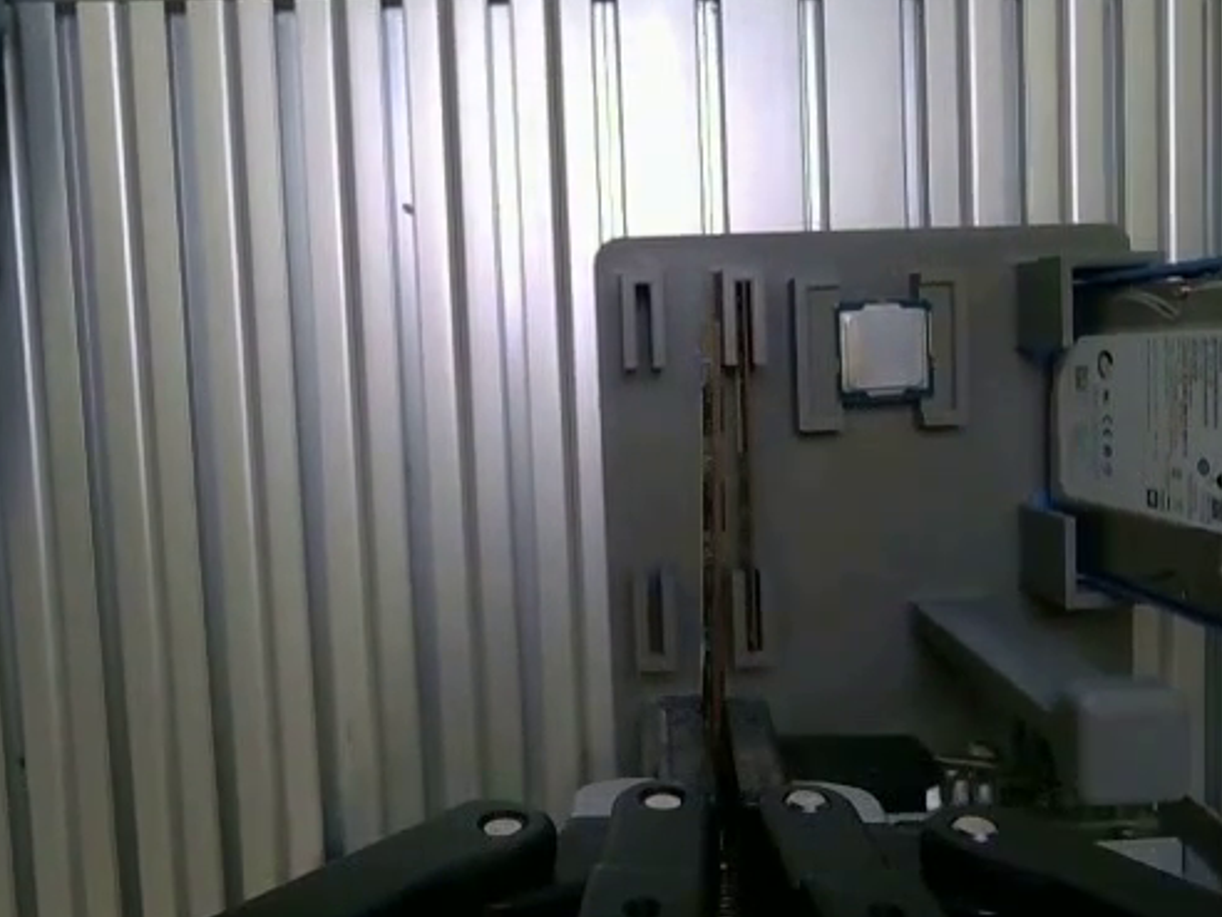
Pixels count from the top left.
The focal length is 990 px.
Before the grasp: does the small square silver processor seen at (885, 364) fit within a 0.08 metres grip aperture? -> yep
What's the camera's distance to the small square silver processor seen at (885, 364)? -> about 360 millimetres
